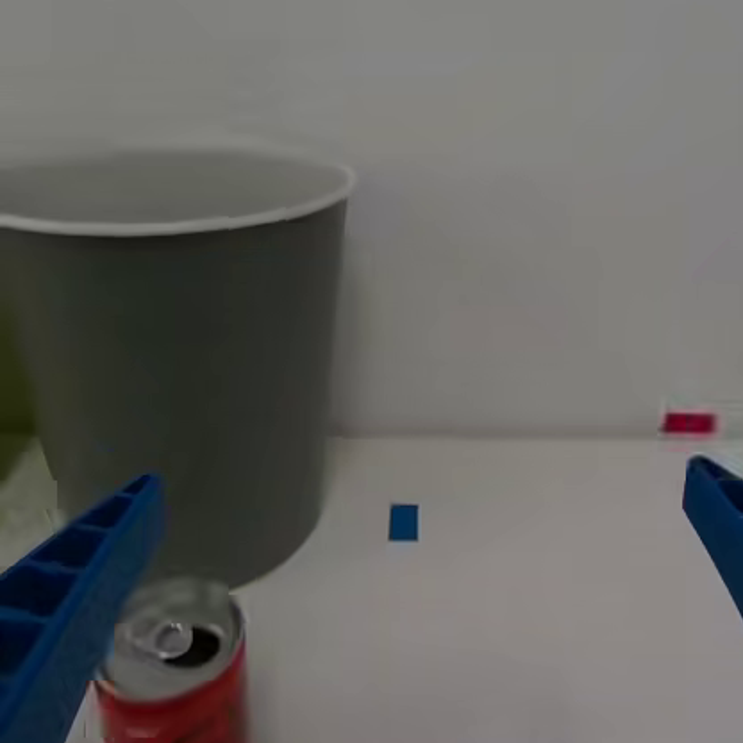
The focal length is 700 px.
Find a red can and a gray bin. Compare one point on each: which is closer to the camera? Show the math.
Red can: at (175, 736), depth ≈ 23.9 cm
Gray bin: at (179, 352), depth ≈ 33.7 cm
Comparison: 23.9 < 33.7
Answer: red can
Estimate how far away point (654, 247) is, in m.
0.532
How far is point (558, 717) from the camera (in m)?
0.343
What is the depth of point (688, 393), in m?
0.582
